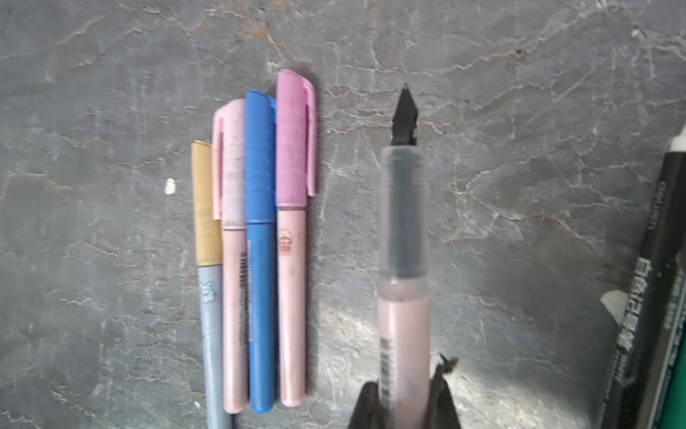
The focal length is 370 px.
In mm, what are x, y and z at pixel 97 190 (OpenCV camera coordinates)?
(-148, -15, 256)

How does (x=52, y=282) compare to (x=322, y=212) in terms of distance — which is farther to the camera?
(x=52, y=282)

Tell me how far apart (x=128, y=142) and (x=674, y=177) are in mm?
268

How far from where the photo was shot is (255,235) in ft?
0.580

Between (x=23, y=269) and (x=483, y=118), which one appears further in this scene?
(x=23, y=269)

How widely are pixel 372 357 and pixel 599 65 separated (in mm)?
136

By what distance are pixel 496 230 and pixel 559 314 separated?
0.034 meters

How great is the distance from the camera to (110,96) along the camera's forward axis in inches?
9.87

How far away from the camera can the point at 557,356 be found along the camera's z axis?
12.1cm

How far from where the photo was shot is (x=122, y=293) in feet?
0.796

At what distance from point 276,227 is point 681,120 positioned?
0.162 metres

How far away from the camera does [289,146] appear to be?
0.549 feet

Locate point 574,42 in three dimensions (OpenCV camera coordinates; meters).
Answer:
(0.082, -0.057, 0.117)

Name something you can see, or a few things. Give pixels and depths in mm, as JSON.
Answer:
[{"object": "pale pink pen barrel", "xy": [405, 277], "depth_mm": 85}]

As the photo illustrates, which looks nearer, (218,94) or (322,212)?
(322,212)

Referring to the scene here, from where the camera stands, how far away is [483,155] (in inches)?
5.29

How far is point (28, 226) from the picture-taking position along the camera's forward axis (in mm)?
295

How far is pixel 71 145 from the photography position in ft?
0.888
